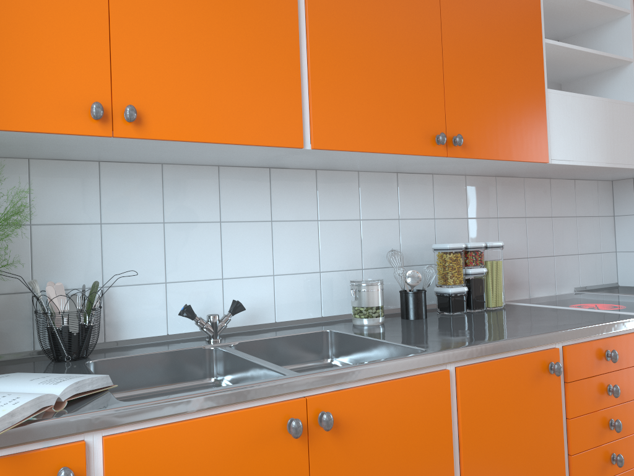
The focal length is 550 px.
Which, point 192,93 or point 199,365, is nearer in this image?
point 192,93

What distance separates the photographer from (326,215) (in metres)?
2.00

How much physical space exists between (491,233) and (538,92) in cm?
64

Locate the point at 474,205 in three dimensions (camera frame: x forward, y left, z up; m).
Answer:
(2.37, -0.75, 0.11)

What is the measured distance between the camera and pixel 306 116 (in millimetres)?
1570

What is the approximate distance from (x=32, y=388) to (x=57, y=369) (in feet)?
1.12

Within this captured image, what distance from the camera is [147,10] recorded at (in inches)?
53.0

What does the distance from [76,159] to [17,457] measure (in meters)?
0.92

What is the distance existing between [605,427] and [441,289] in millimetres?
667

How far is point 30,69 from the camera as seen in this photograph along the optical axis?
121 centimetres

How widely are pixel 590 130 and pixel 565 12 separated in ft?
1.81

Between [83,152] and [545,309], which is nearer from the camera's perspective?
[83,152]

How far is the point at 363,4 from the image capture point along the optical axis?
5.49ft

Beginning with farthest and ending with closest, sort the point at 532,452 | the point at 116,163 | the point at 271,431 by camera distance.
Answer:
the point at 116,163 → the point at 532,452 → the point at 271,431

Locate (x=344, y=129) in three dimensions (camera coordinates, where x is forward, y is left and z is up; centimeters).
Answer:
(162, -13, 30)

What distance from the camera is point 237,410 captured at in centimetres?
109

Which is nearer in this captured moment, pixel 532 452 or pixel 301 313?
pixel 532 452

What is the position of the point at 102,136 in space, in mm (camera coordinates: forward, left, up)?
(1283, 463, 224)

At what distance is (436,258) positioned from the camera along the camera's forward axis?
6.76 ft

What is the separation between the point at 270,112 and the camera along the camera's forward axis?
4.92 ft

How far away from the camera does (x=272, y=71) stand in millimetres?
1509

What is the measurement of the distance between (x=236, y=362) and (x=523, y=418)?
0.79 m

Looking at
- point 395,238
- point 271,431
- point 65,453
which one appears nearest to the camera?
point 65,453
